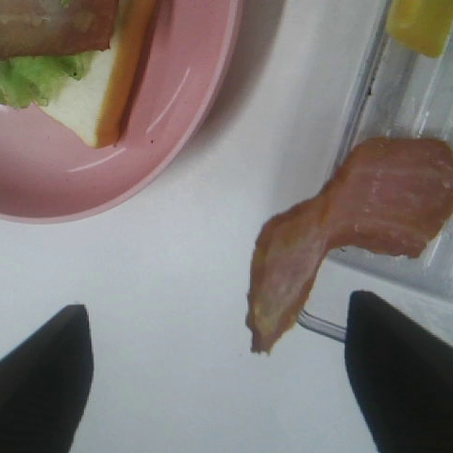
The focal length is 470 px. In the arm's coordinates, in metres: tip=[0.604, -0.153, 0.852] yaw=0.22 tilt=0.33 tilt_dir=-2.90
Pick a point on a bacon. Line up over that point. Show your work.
Bacon: at (389, 200)
Going straight down, the gripper lands at: (279, 199)
Error right in the picture ~ 0.045 m
Error up in the picture ~ 0.008 m
Picture right, in the arm's axes = (cos(yaw), sin(yaw)) = (cos(0.22), sin(0.22)) = (0.976, 0.218)
Picture up, in the arm's axes = (-sin(yaw), cos(yaw)) = (-0.218, 0.976)
Move = error right * picture right + error up * picture up = 0.045 * (0.976, 0.218) + 0.008 * (-0.218, 0.976) = (0.042, 0.018) m
Target = tip + move = (0.604, -0.153) + (0.042, 0.018) = (0.646, -0.135) m
Length of the move = sqrt(0.042**2 + 0.018**2) = 0.046 m
Lined up to begin with (within 0.02 m)? 0.046 >= 0.02, so no
